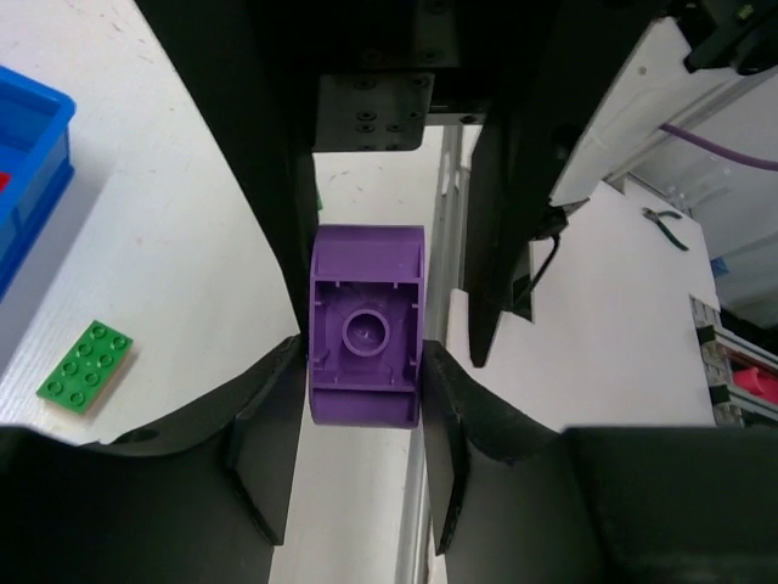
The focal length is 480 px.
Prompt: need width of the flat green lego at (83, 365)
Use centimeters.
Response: Somewhere near 3.4 cm.

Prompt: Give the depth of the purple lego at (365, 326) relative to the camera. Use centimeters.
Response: It's 14.2 cm away.

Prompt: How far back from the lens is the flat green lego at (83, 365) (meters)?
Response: About 0.341 m.

